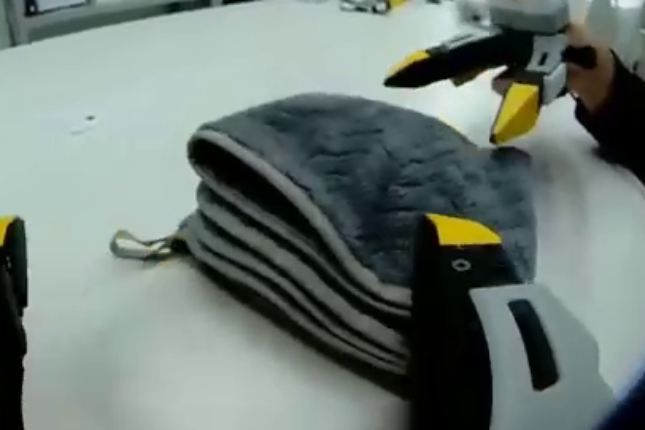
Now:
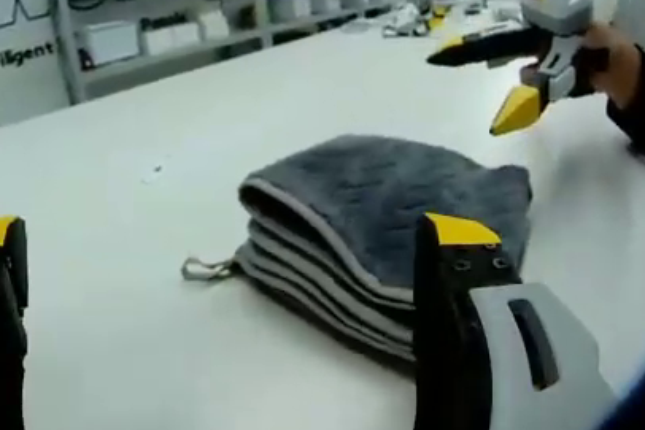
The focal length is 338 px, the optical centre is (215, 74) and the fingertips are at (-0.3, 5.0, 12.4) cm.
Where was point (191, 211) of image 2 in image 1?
[124, 172]
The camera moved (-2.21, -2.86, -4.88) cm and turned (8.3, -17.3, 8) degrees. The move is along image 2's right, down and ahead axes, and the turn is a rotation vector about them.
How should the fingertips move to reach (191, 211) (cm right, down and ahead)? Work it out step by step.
In image 1: (124, 172)
Lens distortion: too large to triangulate
Depth ≈ 32.8 cm
Right of the camera ≈ -2.5 cm
Down from the camera ≈ 14.2 cm
From the fingertips = (right, down, depth) - fingertips = (-2.5, 14.2, 32.8) - (-0.3, 5.0, 12.4) = (-2.2, 9.2, 20.4) cm
Is that point where the fingertips would close? no
